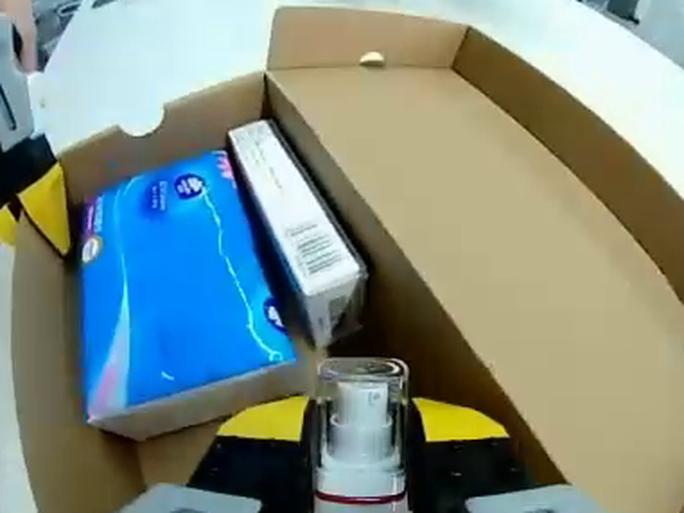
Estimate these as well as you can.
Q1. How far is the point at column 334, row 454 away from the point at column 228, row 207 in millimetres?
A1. 133 mm

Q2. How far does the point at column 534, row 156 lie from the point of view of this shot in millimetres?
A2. 199 mm

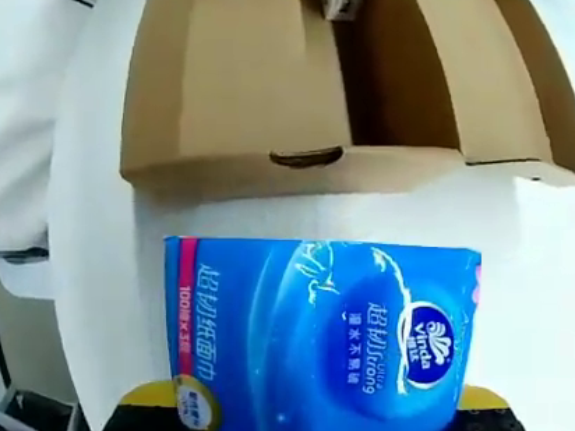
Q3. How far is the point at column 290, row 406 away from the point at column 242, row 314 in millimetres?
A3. 26 mm

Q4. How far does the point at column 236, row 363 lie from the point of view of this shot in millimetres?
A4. 64 mm

